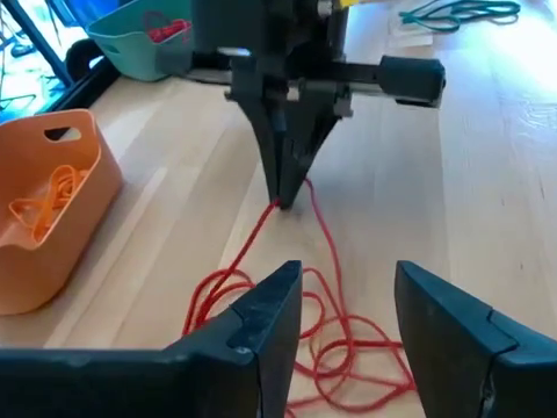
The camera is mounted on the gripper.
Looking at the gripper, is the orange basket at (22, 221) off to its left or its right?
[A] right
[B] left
B
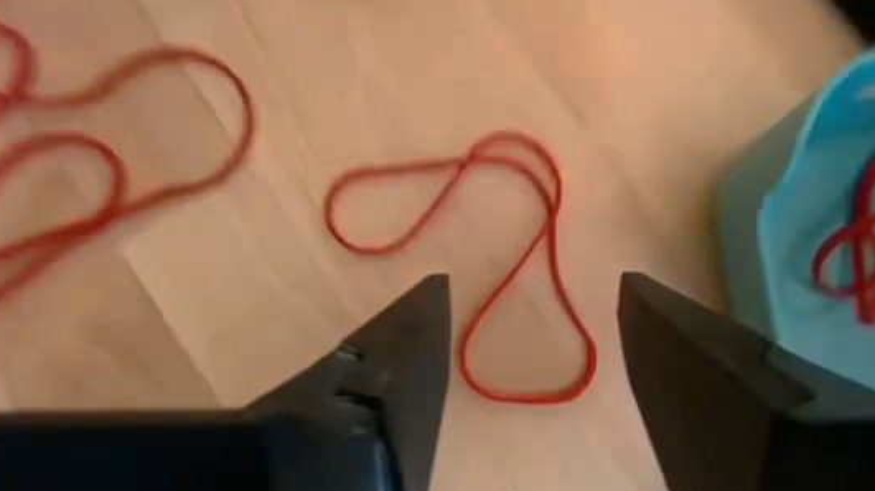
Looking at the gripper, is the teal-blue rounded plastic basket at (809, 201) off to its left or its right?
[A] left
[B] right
B
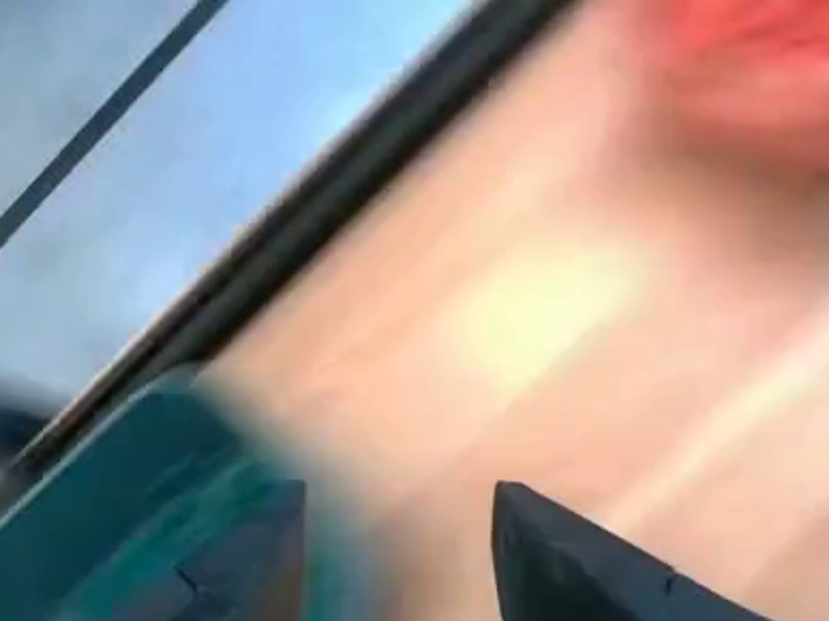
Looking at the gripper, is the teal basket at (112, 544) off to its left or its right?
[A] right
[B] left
B
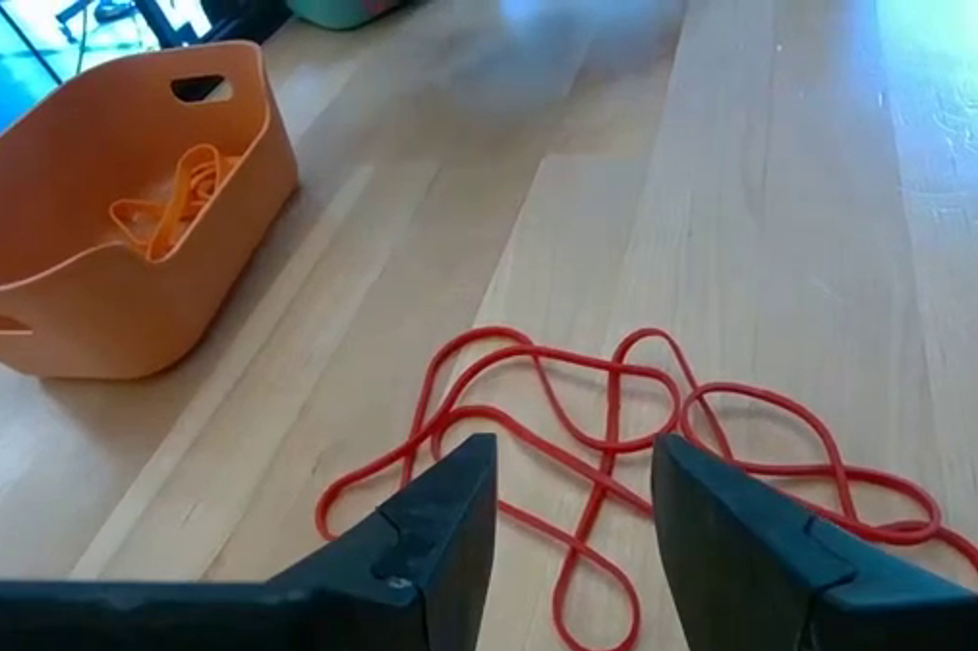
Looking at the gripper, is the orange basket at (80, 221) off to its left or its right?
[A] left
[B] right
A
